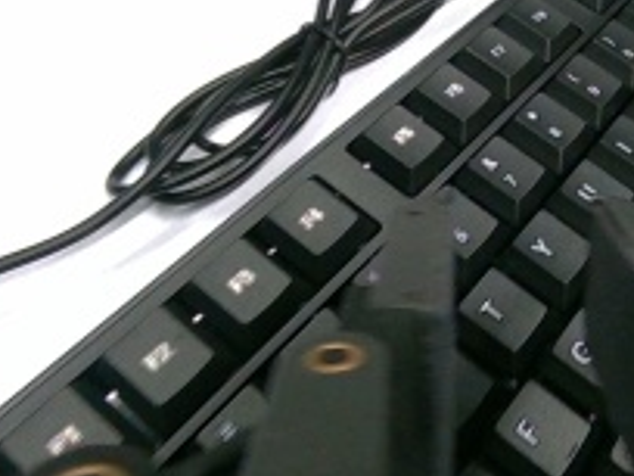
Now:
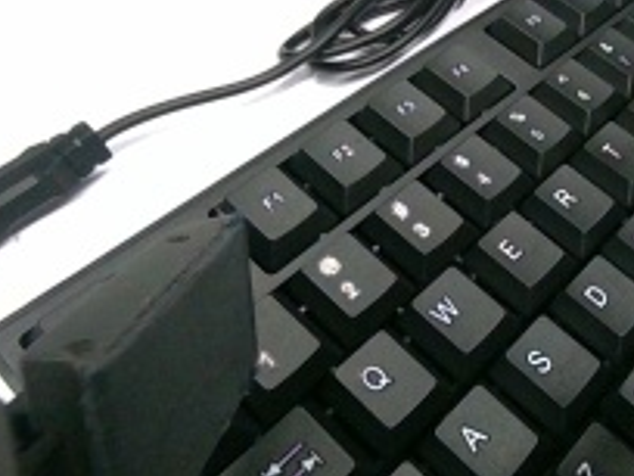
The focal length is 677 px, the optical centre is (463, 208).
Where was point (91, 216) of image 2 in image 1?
out of view
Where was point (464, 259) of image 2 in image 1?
out of view
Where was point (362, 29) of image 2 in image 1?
[212, 143]
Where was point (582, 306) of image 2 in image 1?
out of view
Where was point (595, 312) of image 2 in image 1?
out of view
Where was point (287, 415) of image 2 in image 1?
out of view
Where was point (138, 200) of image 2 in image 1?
out of view
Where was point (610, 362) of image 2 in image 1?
out of view
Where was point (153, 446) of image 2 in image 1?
on the gripper
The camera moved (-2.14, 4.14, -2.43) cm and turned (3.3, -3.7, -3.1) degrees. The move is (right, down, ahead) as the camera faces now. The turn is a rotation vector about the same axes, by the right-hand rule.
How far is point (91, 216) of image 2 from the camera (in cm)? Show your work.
Same point in image 1: out of view, so can't triangulate
Estimated depth ≈ 14.9 cm
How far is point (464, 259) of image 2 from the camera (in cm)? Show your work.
Same point in image 1: out of view, so can't triangulate
Estimated depth ≈ 13.7 cm
